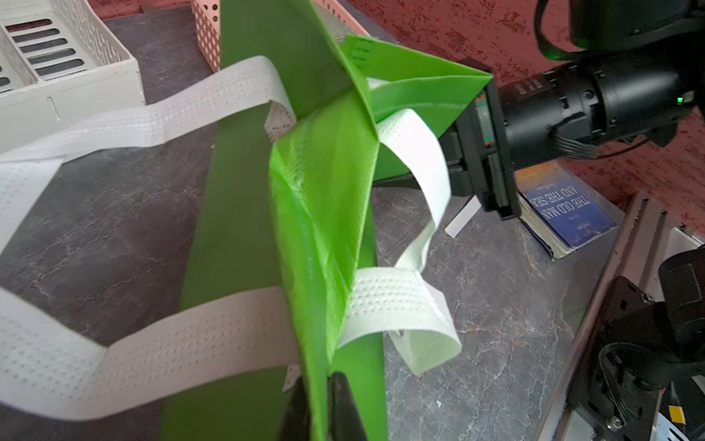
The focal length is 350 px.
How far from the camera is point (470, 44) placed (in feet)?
2.188

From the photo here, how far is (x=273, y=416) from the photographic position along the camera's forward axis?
0.152 metres

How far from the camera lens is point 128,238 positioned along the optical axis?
31.7 cm

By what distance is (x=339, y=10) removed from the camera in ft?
1.659

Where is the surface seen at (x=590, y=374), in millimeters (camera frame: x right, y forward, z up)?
(240, 390, -144)

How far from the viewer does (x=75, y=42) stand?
0.415 meters

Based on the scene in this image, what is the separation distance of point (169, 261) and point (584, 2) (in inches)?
14.12

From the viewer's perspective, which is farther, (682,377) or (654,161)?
(654,161)

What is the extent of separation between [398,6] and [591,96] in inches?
23.97

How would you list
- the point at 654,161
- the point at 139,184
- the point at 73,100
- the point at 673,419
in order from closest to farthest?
the point at 73,100, the point at 139,184, the point at 673,419, the point at 654,161

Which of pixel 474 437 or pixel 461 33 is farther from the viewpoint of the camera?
pixel 461 33

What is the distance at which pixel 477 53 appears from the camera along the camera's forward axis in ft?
2.192

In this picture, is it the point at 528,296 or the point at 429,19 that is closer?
the point at 528,296

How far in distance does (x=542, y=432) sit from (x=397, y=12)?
708mm

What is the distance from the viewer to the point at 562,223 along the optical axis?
488 millimetres

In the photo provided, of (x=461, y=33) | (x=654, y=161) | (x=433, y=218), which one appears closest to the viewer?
(x=433, y=218)

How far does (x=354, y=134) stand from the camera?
110 millimetres

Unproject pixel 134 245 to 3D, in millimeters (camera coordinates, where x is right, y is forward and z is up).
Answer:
(-208, 316, -22)

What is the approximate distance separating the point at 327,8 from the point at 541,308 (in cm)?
48.7

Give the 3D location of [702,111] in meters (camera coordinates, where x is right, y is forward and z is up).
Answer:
(0.198, 0.213, 0.059)

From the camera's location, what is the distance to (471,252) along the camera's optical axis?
1.450ft

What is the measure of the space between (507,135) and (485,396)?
240 mm

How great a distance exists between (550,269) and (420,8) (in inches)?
20.51
